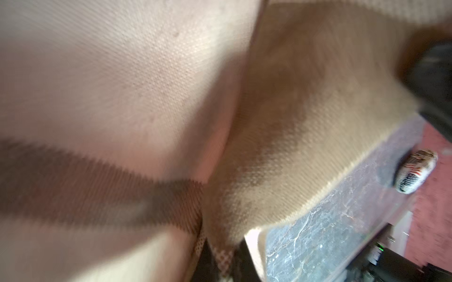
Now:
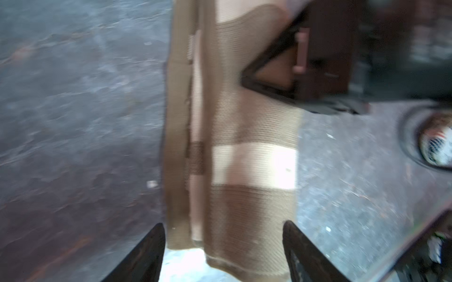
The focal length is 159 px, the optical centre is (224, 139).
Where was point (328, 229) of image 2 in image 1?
[321, 246]
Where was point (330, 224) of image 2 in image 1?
[323, 242]
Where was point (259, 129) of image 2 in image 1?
moved
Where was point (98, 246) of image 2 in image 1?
out of view
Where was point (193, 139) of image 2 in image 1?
moved
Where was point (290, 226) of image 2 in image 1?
on the gripper
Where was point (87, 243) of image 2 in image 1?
out of view
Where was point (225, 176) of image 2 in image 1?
moved
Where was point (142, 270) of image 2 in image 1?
on the gripper
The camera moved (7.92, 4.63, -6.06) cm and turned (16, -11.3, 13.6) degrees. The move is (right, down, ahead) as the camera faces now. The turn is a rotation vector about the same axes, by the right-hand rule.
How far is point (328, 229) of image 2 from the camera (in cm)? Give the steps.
Match in image 1: (321, 246)
Lens distortion: small, but non-square pixels can throw off triangulation
Depth ~ 21.6 cm
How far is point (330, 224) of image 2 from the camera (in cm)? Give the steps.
Match in image 1: (323, 242)
Lens distortion: small, but non-square pixels can throw off triangulation
Depth ~ 21.9 cm
